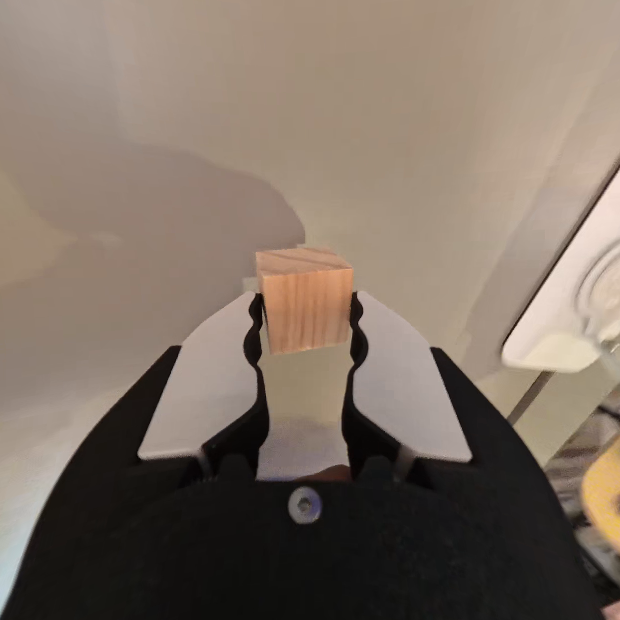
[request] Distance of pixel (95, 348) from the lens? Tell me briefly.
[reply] The camera is separated from pixel (95, 348) by 6.9 inches.
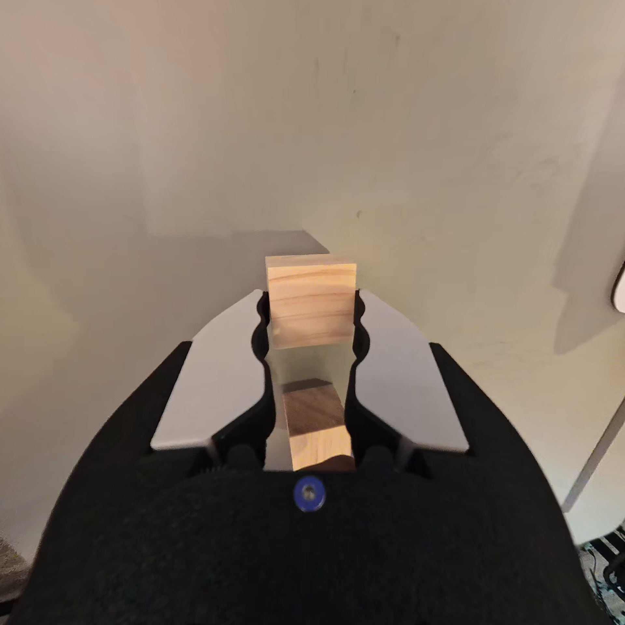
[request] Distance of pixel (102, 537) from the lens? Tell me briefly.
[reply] The camera is separated from pixel (102, 537) by 1.8 inches.
